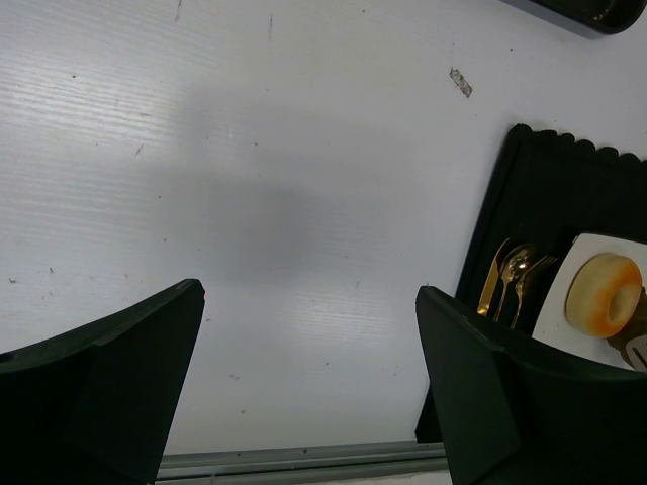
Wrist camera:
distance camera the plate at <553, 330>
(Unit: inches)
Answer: roughly 18.0 in
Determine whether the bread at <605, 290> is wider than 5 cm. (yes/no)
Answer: yes
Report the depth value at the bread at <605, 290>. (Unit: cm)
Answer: roughly 42.0 cm
